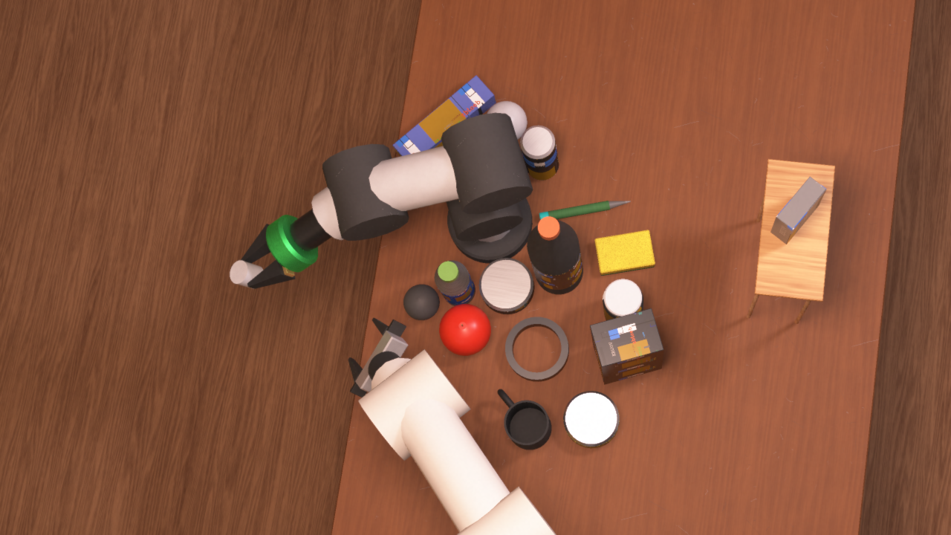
At what distance from the camera does the jar near (622, 299) appear?
Answer: Somewhere near 7.7 ft.
What's the depth to the box near (798, 210)?
Answer: Approximately 6.8 ft.
What distance is there between the jar near (622, 299) and the can near (539, 152)?
Answer: I get 0.8 ft.
How far from the camera would you say the can near (539, 152) is?
Answer: 7.8 ft.
How far off is the surface at (825, 185) from the box near (798, 210)?
Answer: Around 0.4 ft.
Please report the distance between the lens and the surface at (439, 108).
Answer: I'd say 8.2 ft.
